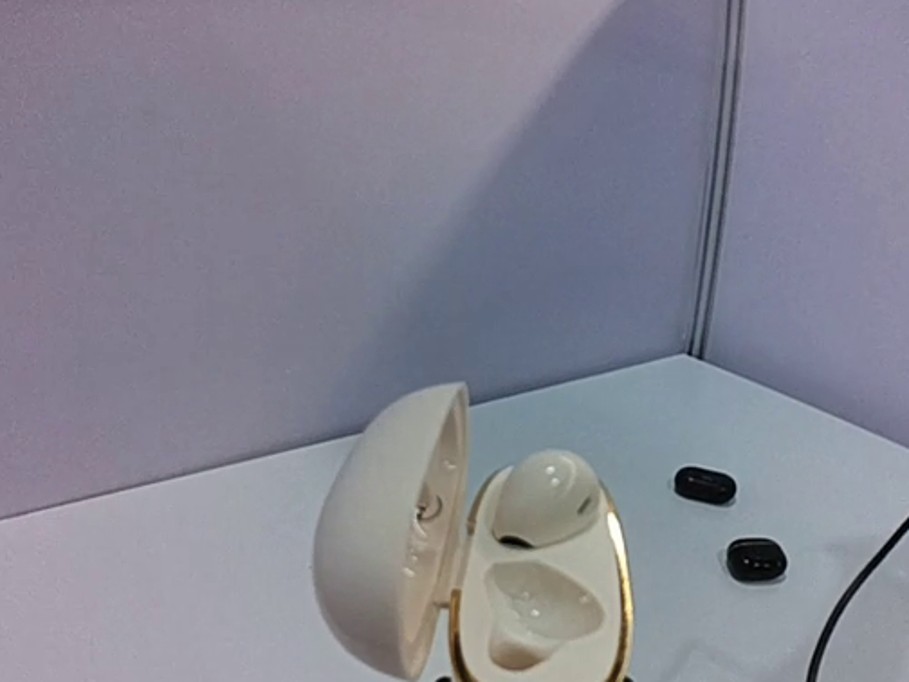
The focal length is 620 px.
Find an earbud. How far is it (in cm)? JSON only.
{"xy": [549, 495], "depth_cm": 8.6}
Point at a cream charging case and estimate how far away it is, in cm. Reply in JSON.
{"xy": [538, 616], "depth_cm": 7.4}
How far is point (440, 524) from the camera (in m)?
0.081
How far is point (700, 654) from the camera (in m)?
0.421
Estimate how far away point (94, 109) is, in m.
0.409
